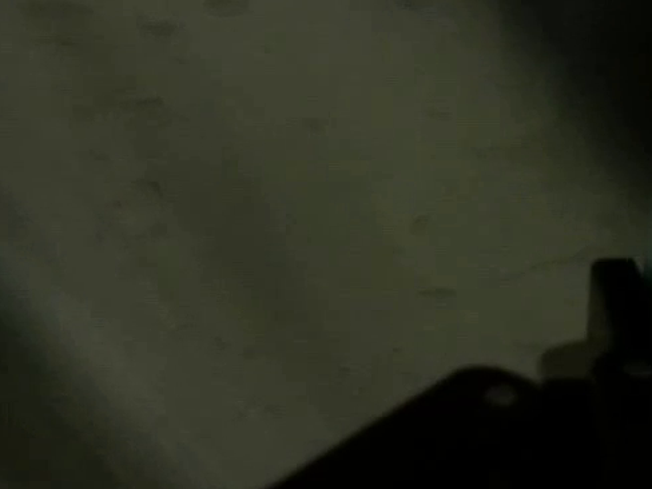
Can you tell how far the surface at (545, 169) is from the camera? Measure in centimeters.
22.3

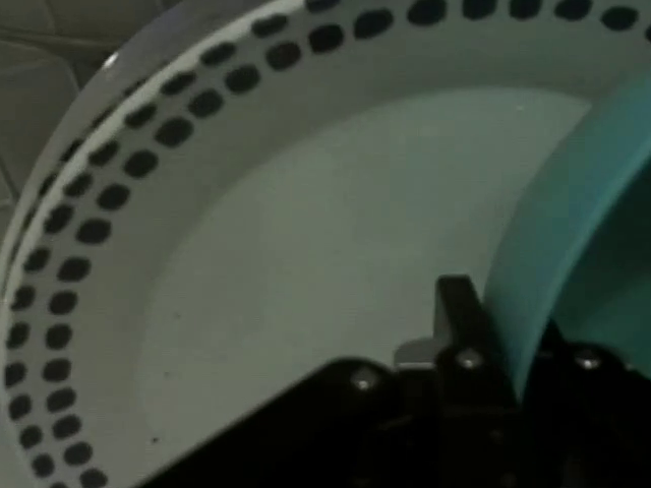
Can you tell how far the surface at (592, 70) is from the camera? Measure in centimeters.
19.1

